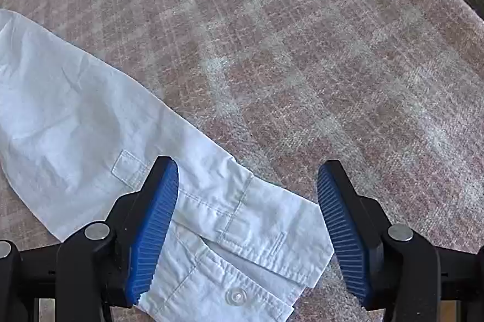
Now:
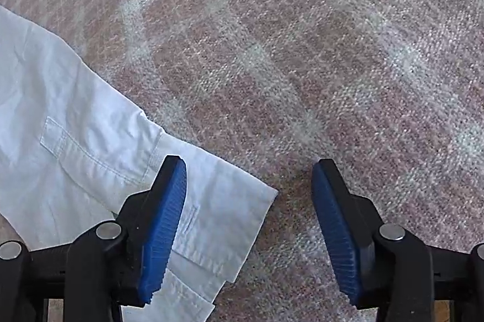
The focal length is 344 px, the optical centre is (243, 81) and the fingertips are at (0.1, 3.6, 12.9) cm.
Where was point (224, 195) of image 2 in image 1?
[308, 225]
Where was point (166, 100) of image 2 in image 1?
[253, 150]
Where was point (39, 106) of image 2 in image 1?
[107, 137]
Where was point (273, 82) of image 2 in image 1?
[345, 145]
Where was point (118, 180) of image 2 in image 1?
[211, 212]
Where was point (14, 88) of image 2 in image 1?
[65, 113]
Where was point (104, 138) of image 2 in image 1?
[195, 176]
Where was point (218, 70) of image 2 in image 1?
[300, 132]
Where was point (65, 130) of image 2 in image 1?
[144, 164]
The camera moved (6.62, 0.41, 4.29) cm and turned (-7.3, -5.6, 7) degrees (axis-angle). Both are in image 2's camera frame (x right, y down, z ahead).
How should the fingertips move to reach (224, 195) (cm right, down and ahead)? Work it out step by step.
Same point in image 1: (308, 225)
Lens distortion: large, but it has little effect on this depth
Without the rotation = (308, 225) rotated by (7.3, 5.6, -7) degrees = (354, 168)
Parallax in x = 354 - 224 = 130 px
Pixels from centre = 354 - 243 = 111 px
Depth = (focal length * move right - pixels from centre * move ahead) / parallax = (344 * 6.62 - 111 * 4.29) / 130 = (2277.28 - 476.19) / 130 = 1801.09 / 130 = 13.9 cm
Right of the camera: about -0.8 cm
Down from the camera: about 4.8 cm
From the fingertips = (right, down, depth) - fingertips = (-0.8, 4.8, 13.9) - (0.1, 3.6, 12.9) = (-0.9, 1.2, 1.0) cm
Between the fingers? maybe
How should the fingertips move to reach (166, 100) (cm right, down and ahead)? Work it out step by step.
Same point in image 1: (253, 150)
Lens distortion: small
Without the rotation = (253, 150) rotated by (7.3, 5.6, -7) degrees = (292, 102)
Parallax in x = 292 - 166 = 126 px
Pixels from centre = 292 - 243 = 49 px
Depth = (focal length * move right - pixels from centre * move ahead) / parallax = (344 * 6.62 - 49 * 4.29) / 126 = (2277.28 - 210.21) / 126 = 2067.07 / 126 = 16.4 cm
Right of the camera = (x - centre x) * depth / focal length = (166 - 243) * 16.4 / 344 = -3.7 cm
Down from the camera = (y - centre y) * depth / focal length = (100 - 81) * 16.4 / 344 = 0.9 cm
From the fingertips = (right, down, depth) - fingertips = (-3.7, 0.9, 16.4) - (0.1, 3.6, 12.9) = (-3.8, -2.7, 3.5) cm
Between the fingers? no
